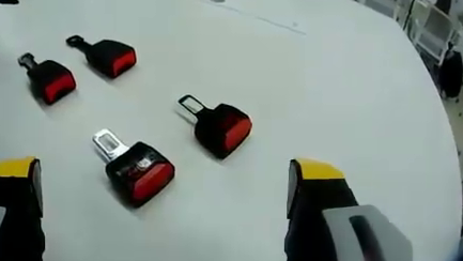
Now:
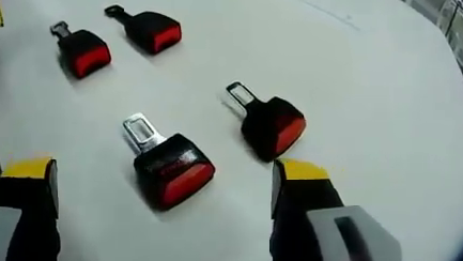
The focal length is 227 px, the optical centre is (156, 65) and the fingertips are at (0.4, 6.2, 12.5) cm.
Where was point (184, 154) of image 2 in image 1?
[146, 157]
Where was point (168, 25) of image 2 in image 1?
[124, 50]
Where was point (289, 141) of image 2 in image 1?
[238, 139]
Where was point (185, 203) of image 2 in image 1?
[153, 200]
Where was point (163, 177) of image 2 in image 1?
[130, 178]
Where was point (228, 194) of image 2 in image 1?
[189, 190]
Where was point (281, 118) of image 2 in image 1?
[228, 120]
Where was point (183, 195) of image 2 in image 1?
[150, 192]
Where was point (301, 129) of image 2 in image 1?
[247, 129]
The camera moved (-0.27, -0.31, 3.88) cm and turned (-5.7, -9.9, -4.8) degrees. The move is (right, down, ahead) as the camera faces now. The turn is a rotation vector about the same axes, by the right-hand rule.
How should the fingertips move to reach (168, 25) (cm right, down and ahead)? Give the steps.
Match in image 1: (124, 50)
Lens distortion: small
With the camera's turn undone = (124, 50) rotated by (5.7, 9.9, 4.8) degrees = (166, 26)
Disparity in x = 166 - 168 = -2 px, too small to triangulate
Depth by eye: about 30.1 cm
Right of the camera: about 1.7 cm
Down from the camera: about -5.5 cm
Offset = (right, down, depth) - fingertips = (1.7, -5.5, 30.1) - (0.4, 6.2, 12.5) = (1.3, -11.7, 17.6) cm
Between the fingers? no
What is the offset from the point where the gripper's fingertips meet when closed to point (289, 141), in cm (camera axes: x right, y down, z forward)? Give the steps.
Match in image 1: (238, 139)
Lens distortion: too large to triangulate
Depth by eye: about 17.3 cm
Right of the camera: about 12.2 cm
Down from the camera: about 6.9 cm
Offset = (right, down, depth) - fingertips = (12.2, 6.9, 17.3) - (0.4, 6.2, 12.5) = (11.8, 0.7, 4.8) cm
Between the fingers? no
